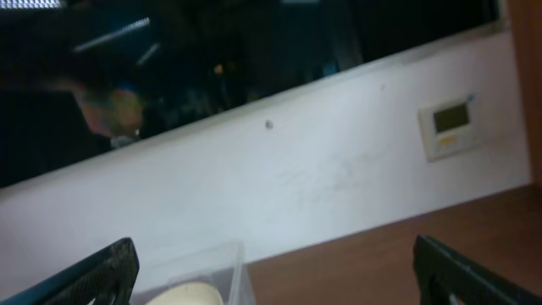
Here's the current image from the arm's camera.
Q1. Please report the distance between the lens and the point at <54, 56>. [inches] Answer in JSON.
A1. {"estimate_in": 24.8}

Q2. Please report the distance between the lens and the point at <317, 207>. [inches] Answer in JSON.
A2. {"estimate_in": 27.0}

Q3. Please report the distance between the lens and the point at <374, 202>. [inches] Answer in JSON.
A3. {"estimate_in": 26.7}

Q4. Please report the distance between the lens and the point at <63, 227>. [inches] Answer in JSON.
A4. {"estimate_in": 28.3}

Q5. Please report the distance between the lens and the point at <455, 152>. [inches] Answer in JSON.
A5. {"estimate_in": 25.5}

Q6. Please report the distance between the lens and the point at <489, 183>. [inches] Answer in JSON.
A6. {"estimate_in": 26.0}

